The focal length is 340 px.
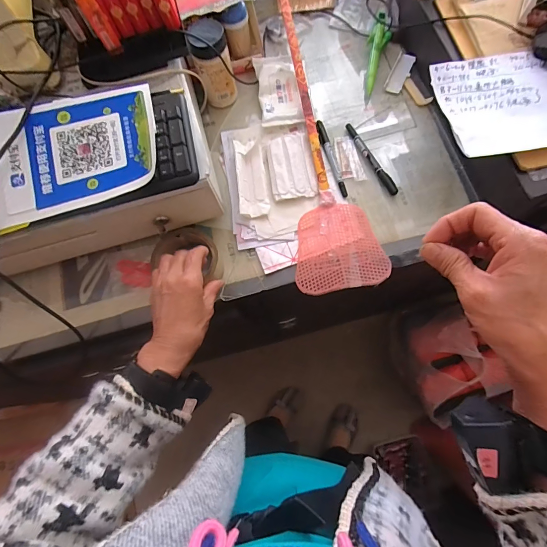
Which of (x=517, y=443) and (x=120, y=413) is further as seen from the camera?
(x=120, y=413)

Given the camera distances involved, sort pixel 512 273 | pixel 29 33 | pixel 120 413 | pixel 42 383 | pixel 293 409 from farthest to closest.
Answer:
pixel 293 409, pixel 42 383, pixel 29 33, pixel 120 413, pixel 512 273

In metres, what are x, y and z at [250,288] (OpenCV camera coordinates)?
(-0.032, 0.022, 0.482)

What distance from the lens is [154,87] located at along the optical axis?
0.440 m

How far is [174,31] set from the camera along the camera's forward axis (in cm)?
44.4

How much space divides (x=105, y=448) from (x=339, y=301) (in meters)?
1.007

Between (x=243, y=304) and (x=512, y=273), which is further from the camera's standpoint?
(x=243, y=304)

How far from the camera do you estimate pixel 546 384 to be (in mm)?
204

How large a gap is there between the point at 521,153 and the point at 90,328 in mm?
629

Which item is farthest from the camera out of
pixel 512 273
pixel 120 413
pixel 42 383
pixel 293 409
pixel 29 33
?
pixel 293 409

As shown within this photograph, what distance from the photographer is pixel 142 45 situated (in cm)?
44.8

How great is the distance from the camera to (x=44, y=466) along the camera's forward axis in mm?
296

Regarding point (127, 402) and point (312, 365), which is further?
point (312, 365)

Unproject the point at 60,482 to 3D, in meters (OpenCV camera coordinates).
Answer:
(-0.184, 0.180, 0.291)

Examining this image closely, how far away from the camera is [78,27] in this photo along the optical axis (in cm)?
44.7

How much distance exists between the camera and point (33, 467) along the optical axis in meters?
0.302

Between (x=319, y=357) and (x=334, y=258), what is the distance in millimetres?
816

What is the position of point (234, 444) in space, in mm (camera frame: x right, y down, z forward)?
(-41, 180, 357)

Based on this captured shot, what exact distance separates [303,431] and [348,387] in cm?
21.9

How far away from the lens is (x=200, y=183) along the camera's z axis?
0.407 metres

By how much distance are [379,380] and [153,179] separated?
106.0 centimetres

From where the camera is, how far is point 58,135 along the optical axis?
0.405m

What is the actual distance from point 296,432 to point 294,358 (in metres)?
0.243
